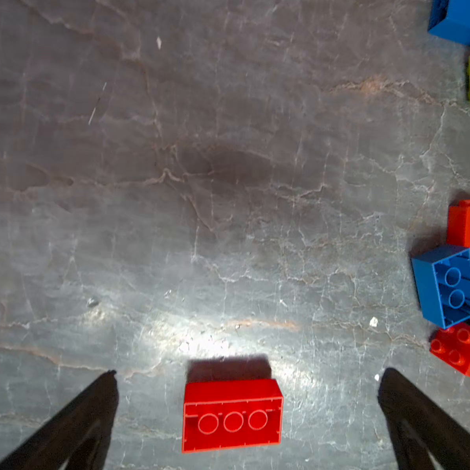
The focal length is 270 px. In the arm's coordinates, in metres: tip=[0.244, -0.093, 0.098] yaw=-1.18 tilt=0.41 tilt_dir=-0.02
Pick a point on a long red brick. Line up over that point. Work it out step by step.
Long red brick: at (233, 415)
Spot straight below the gripper: (223, 300)
Offset right in the picture ≈ 0.003 m
Offset up in the picture ≈ -0.065 m
Picture right, in the arm's axes = (cos(yaw), sin(yaw)) = (cos(-1.18), sin(-1.18)) = (0.381, -0.925)
Picture up, in the arm's axes = (-sin(yaw), cos(yaw)) = (0.925, 0.381)
Move = offset right × picture right + offset up × picture up = 0.003 × (0.381, -0.925) + (-0.065) × (0.925, 0.381) = (-0.059, -0.028) m
New position = tip + move = (0.244, -0.093) + (-0.059, -0.028) = (0.185, -0.121) m
Distance to move = √((-0.059)² + (-0.028)²) = 0.065 m
Lined up already (within 0.02 m)? 0.065 ≥ 0.02, so no
